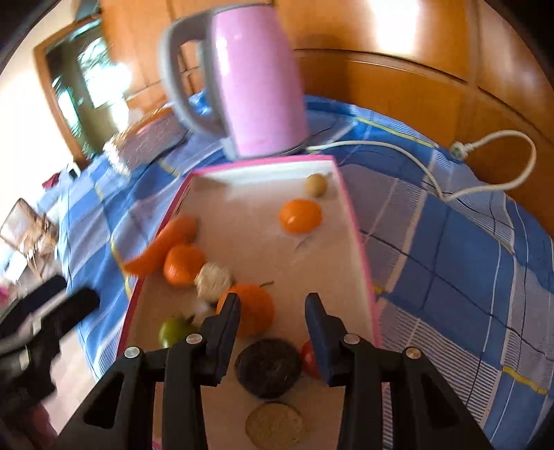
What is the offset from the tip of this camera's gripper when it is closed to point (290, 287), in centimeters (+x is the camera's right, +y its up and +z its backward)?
(1.4, -0.1, -4.1)

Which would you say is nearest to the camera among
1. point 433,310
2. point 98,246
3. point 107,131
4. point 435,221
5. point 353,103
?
point 433,310

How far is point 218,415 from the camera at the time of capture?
11.1cm

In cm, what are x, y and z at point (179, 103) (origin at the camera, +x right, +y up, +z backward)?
(-10.8, 16.1, -19.2)

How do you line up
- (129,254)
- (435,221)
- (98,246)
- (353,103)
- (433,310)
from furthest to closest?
(353,103), (98,246), (129,254), (435,221), (433,310)

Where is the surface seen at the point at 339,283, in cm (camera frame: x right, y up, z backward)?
(5.5, -3.4, -16.6)

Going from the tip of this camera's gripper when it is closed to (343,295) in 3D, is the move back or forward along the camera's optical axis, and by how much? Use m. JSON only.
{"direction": "forward", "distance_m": 0.030}

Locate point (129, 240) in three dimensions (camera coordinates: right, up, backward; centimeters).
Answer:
(-18.7, 0.2, -23.3)

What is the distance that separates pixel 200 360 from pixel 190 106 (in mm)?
254

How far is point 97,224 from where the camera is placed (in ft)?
0.931

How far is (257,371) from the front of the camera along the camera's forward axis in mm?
113

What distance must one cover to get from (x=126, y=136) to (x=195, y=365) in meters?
0.437

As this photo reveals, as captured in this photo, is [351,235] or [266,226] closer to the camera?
[351,235]

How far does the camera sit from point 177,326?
0.130 metres

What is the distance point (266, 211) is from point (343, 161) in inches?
5.60

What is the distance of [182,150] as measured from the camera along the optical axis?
39.1 cm

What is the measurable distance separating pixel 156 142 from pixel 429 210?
0.493 m

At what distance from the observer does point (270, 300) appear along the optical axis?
0.143 meters

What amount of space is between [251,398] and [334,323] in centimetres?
9.0

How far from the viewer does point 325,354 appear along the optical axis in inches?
2.80

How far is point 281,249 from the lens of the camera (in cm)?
19.5

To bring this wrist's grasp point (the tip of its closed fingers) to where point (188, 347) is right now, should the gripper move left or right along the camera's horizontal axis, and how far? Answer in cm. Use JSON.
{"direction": "left", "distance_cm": 3.3}

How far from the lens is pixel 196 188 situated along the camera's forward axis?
0.262 meters

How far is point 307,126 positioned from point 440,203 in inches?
8.67

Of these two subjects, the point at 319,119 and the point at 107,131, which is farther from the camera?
the point at 107,131

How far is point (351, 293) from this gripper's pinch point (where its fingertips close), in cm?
6.8

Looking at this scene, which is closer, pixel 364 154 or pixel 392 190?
pixel 392 190
